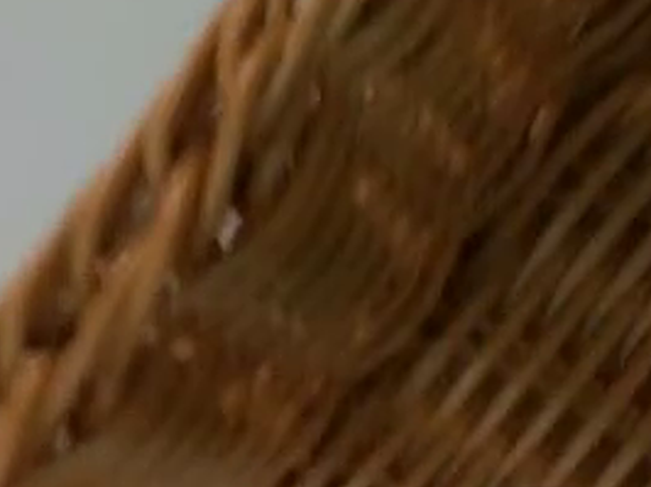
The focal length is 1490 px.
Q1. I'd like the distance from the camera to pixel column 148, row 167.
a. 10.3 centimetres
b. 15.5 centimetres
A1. b

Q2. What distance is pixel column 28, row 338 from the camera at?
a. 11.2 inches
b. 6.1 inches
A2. b

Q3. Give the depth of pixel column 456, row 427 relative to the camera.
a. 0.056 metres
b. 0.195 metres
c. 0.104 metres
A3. b

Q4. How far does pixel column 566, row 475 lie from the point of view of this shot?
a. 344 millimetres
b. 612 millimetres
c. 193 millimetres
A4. c

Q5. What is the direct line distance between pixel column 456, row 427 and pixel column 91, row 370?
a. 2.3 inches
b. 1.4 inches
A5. a

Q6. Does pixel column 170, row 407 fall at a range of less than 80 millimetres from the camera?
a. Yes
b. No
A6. b

